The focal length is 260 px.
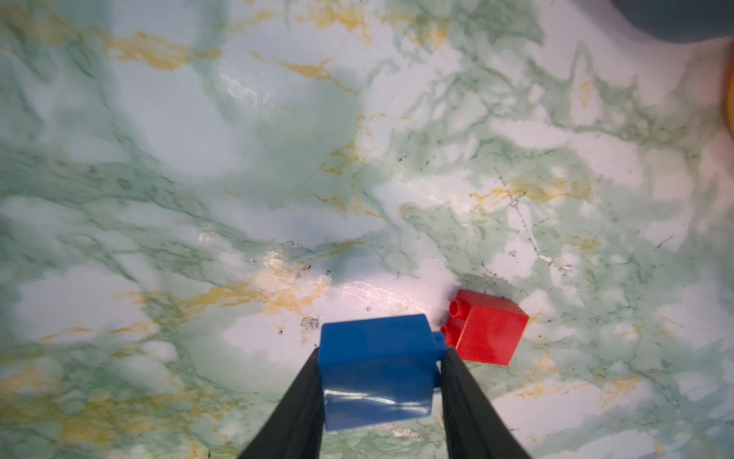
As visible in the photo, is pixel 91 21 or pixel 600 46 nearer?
pixel 91 21

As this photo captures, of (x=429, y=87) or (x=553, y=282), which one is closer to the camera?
(x=429, y=87)

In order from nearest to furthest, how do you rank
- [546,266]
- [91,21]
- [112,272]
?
[91,21] → [112,272] → [546,266]

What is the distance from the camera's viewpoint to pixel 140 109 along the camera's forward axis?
0.100 metres

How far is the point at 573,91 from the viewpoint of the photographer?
0.431ft

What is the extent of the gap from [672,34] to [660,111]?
3.9 centimetres

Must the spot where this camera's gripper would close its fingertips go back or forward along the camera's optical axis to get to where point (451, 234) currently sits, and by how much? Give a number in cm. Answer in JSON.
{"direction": "forward", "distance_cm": 4.5}

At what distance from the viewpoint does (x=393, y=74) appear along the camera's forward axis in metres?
0.113

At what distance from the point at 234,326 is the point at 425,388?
0.098 m

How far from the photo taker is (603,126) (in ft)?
0.458

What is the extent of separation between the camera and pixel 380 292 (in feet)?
0.458

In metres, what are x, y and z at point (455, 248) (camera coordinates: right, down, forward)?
(0.040, 0.018, 0.142)

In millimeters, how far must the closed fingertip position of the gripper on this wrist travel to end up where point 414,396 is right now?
16

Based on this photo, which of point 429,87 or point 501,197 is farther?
point 501,197

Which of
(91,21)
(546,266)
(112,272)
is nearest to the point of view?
(91,21)

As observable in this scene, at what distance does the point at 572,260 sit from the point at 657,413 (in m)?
0.187

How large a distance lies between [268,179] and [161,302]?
0.075 meters

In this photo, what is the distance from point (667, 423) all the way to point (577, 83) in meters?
0.295

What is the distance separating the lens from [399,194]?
0.419 feet

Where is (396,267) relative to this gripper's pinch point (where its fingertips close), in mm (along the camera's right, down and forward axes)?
(8, -24, 44)

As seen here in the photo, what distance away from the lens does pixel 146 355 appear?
4.90 inches

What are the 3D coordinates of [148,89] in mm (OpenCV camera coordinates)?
(-90, -44, 99)

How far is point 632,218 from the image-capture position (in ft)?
0.525

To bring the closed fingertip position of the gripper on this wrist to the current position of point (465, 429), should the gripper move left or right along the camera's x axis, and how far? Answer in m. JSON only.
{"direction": "right", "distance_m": 0.022}

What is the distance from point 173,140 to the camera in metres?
0.104

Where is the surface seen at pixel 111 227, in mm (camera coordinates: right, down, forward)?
(-114, 6, 108)

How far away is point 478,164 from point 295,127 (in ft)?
0.294
